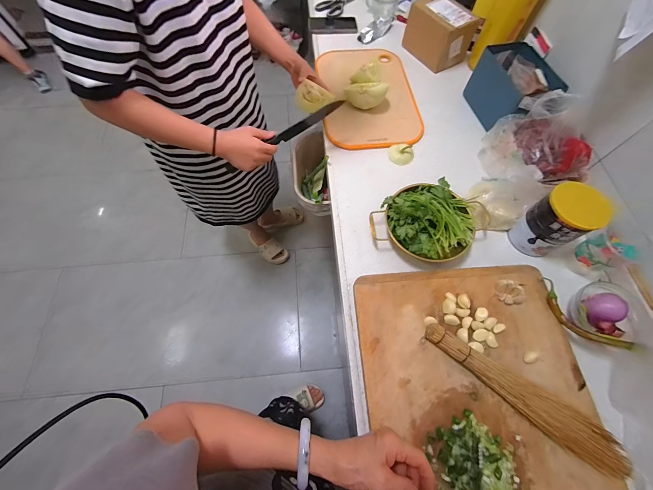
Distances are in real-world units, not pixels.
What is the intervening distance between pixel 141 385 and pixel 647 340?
1606 millimetres

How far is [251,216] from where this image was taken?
1.071 meters

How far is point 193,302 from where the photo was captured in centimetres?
135.9

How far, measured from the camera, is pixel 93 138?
5.059 feet

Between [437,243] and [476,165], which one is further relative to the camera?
[476,165]

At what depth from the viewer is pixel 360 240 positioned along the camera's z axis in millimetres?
627

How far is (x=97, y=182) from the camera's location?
59.74 inches

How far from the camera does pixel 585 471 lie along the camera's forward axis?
0.438 meters

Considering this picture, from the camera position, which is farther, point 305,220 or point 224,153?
point 305,220

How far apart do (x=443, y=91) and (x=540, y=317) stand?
0.697m

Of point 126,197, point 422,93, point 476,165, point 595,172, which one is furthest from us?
point 126,197

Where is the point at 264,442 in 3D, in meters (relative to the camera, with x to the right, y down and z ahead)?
(-0.075, 0.239, 0.334)

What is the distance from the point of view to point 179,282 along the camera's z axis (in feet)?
4.544

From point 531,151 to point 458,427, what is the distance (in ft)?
1.925

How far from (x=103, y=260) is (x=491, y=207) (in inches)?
70.00

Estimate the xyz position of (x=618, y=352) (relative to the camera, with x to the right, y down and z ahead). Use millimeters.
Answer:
(541, 200, 510)

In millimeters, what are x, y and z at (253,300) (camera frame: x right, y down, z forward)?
(-361, 277, 1364)

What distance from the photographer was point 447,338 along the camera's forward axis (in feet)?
1.601

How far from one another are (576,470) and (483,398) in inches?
6.34

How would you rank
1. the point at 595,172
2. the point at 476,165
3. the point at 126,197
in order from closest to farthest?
the point at 595,172
the point at 476,165
the point at 126,197

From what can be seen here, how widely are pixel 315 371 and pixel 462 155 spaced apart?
1029 millimetres

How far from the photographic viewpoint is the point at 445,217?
1.903 feet

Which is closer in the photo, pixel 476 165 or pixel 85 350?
pixel 476 165
